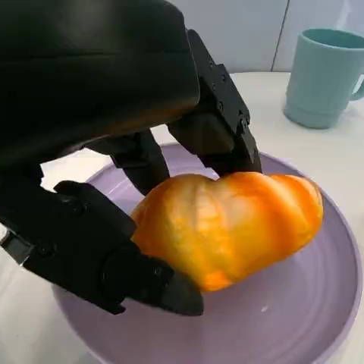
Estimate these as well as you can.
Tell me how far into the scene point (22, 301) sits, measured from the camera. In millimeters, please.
185 millimeters.

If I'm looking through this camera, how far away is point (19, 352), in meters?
0.164 meters.

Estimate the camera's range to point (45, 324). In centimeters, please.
17.5 centimeters.

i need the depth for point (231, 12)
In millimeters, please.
396 millimeters.

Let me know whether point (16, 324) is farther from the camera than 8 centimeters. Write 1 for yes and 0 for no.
1

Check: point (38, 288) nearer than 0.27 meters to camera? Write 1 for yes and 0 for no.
1

